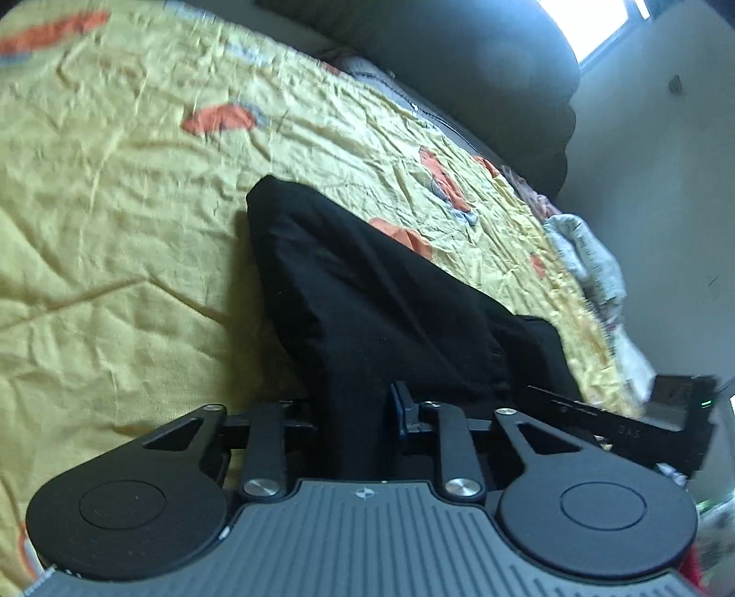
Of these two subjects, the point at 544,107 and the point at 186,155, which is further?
the point at 544,107

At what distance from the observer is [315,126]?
324mm

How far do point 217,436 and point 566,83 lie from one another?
6.642 ft

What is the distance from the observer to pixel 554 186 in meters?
1.92

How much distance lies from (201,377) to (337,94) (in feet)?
1.63

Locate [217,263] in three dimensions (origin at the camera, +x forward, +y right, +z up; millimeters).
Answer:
(167, -77, 24)

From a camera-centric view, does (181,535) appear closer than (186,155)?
Yes

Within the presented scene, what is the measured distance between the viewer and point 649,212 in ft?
4.96

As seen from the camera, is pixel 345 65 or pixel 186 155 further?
pixel 345 65

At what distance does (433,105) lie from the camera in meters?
1.31

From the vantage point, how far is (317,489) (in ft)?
0.20

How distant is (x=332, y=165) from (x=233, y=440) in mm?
279

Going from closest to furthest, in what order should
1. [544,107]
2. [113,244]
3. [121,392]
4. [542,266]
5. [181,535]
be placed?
[181,535]
[121,392]
[113,244]
[542,266]
[544,107]

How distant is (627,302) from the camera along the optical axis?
1574 millimetres

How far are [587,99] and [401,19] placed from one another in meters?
1.24

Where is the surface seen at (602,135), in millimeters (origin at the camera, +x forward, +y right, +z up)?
(1639, 1556, 1145)

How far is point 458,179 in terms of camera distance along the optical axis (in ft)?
1.87

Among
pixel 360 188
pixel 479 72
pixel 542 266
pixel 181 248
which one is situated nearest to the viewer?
pixel 181 248

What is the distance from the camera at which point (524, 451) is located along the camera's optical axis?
7.1cm

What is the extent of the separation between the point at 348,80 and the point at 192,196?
0.55 meters

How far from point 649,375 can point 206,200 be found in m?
1.34

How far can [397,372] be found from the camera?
0.16 meters

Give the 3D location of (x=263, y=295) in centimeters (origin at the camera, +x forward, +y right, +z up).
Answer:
(17.3, -5.3, 0.8)
